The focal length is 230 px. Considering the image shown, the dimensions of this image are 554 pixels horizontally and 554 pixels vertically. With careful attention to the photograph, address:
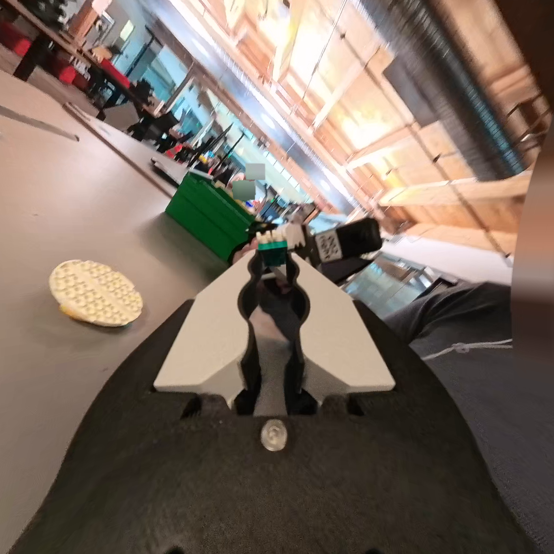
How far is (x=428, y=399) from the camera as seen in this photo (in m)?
0.06

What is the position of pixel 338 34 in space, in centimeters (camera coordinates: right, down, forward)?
(90.1, -355.9, 341.5)

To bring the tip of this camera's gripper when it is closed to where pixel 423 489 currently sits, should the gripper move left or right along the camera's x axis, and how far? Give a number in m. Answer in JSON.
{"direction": "right", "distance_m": 0.027}

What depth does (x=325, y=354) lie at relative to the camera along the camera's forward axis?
0.07 meters

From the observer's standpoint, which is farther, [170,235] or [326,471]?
[170,235]

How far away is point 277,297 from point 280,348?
0.09 meters

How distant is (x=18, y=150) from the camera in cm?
26.7

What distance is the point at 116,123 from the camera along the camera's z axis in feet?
11.23

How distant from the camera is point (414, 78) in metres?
2.02

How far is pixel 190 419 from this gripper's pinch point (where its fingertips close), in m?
0.11

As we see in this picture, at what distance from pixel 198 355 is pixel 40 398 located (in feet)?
0.36

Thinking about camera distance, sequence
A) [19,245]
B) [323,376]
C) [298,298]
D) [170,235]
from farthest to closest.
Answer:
[170,235]
[19,245]
[298,298]
[323,376]

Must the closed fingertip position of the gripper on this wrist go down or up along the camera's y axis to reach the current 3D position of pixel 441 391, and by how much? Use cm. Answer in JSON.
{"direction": "down", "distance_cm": 4.6}

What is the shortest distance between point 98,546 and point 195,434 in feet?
0.06

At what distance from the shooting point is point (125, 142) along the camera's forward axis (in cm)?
70.7

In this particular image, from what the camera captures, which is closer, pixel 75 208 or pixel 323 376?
pixel 323 376

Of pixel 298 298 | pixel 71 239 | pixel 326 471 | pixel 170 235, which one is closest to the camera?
pixel 326 471

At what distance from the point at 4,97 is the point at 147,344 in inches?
21.26

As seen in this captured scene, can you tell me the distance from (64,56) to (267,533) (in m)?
7.15

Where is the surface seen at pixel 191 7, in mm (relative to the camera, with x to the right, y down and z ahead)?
(-1688, -5314, 4586)

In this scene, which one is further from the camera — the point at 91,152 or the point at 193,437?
the point at 91,152

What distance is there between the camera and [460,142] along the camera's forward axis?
2.24 m

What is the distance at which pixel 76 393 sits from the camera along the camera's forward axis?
0.419ft

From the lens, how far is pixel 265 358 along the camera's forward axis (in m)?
0.31

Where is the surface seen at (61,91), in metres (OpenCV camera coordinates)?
(-3.463, -2.980, 3.742)

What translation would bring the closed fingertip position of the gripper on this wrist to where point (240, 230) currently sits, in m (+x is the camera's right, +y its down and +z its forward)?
(-0.079, -0.085, 0.348)

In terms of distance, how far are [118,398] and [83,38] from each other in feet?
25.83
